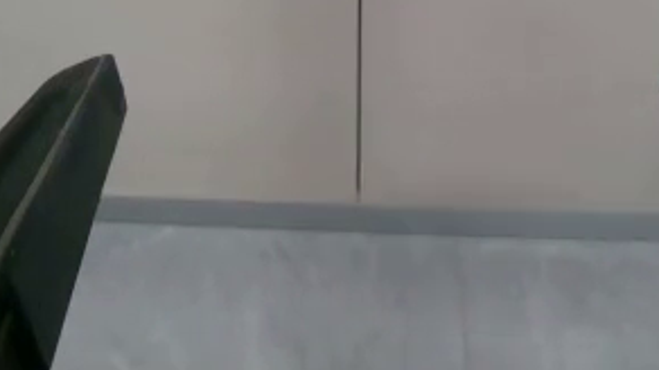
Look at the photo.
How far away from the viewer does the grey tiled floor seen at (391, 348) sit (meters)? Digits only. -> 0.887
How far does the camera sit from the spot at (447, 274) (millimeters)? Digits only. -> 949
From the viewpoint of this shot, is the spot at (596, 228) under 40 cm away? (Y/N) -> N
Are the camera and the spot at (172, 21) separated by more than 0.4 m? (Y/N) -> Y
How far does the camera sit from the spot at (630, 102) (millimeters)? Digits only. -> 727
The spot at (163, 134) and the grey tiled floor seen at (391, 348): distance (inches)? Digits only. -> 14.3
